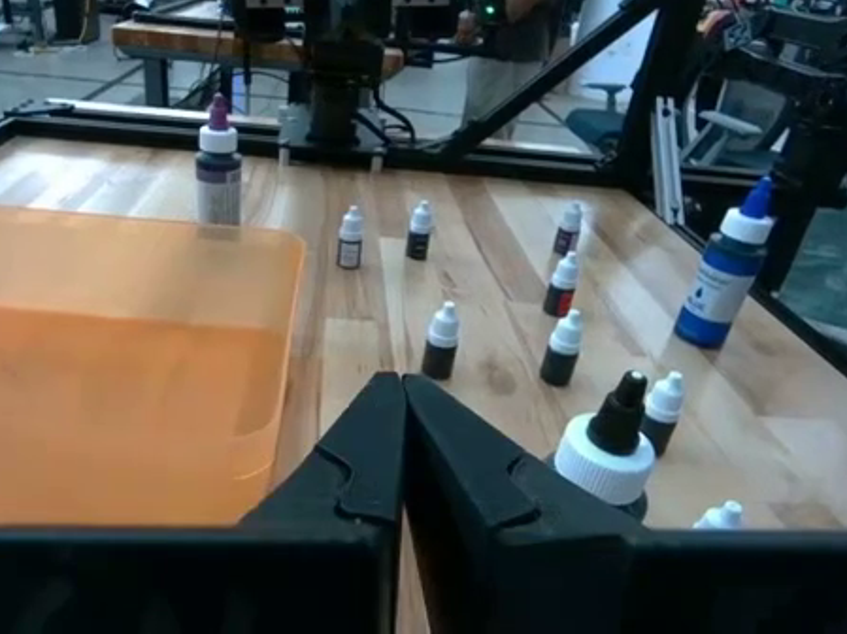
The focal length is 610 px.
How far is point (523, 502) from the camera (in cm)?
6.3
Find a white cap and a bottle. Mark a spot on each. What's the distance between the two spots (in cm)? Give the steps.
White cap: at (610, 474), depth ≈ 17.7 cm
Bottle: at (732, 259), depth ≈ 40.6 cm
Difference in the image plane ≈ 19.5 cm
Depth difference = 40.6 − 17.7 = 22.9 cm
Straight-line distance = √(difference in the image plane² + depth difference²) = √(19.5² + 22.9²) = 30.1 cm
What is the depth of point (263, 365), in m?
0.343
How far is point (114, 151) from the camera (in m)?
0.637
